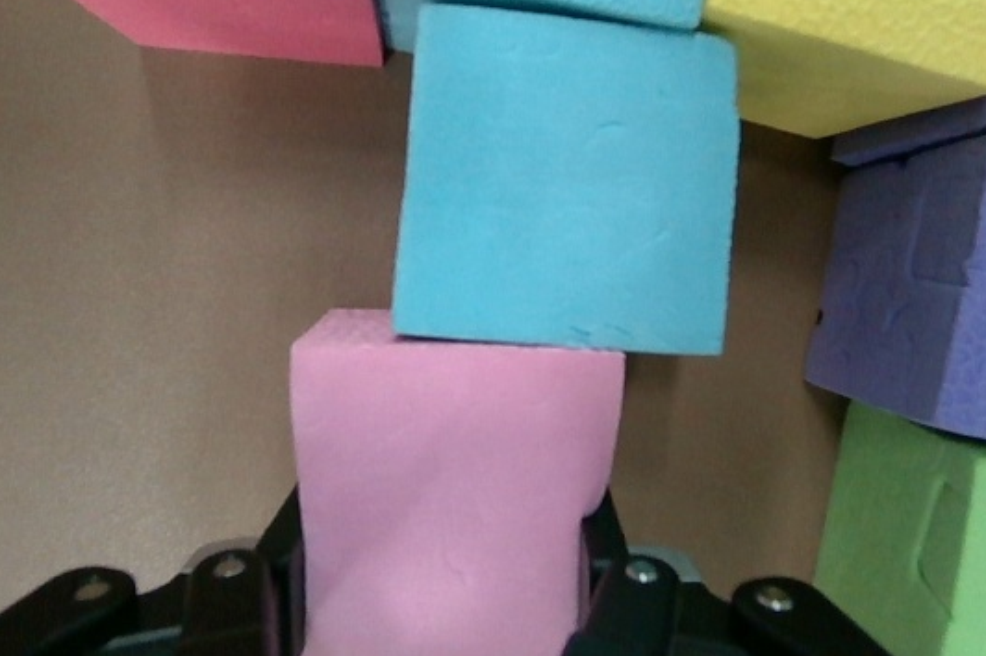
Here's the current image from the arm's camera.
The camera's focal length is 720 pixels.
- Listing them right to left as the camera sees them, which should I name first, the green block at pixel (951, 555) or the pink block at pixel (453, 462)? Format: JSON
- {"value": "the green block"}
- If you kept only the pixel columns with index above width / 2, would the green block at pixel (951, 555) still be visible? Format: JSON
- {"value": "yes"}
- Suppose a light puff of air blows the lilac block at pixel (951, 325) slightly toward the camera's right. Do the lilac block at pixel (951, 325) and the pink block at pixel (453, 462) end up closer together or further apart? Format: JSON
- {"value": "further apart"}
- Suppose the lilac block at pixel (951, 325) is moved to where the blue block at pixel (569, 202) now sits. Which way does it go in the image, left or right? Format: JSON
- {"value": "left"}
